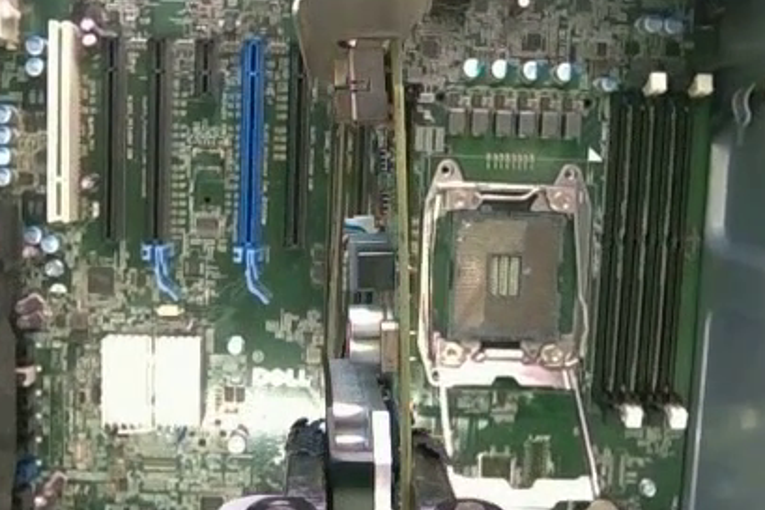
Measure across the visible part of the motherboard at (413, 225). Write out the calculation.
Real size ≈ 30.3 cm
Edge pixels: (24, 242), (699, 214)
Size in pixels = sqrt((699 - 24)^2 + (242 - 214)^2) = 676 px
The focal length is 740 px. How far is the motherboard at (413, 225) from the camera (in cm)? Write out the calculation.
Depth = focal length * real size / size in pixels = 740 * 30.3 / 676 = 33.2 cm
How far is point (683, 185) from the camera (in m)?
0.330
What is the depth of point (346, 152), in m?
0.325
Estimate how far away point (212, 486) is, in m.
0.341
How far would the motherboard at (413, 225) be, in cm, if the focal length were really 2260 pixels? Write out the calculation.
Depth = focal length * real size / size in pixels = 2260 * 30.3 / 676 = 101.3 cm
